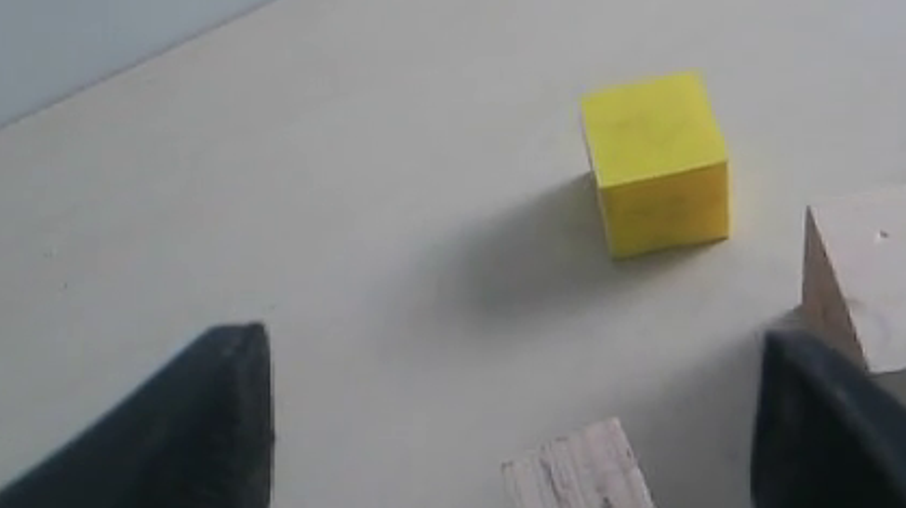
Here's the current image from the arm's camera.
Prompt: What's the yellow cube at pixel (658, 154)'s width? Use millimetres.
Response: Roughly 60 mm.

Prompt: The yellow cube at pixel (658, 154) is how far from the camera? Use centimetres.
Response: Somewhere near 48.7 cm.

